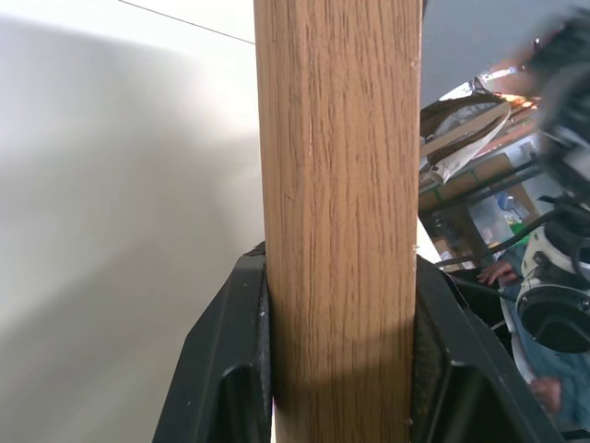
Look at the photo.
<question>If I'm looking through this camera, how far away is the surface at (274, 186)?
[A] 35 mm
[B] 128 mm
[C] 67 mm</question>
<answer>C</answer>
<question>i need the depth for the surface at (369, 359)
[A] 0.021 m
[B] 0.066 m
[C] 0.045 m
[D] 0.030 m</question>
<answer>B</answer>
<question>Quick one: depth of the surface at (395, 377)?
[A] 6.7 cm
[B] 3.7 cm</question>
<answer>A</answer>
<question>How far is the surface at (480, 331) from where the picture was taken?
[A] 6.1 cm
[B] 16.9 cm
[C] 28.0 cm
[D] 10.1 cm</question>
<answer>A</answer>
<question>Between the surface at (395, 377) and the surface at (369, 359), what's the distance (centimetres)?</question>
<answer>0.6 cm</answer>
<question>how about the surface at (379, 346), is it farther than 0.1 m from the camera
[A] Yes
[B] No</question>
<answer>B</answer>
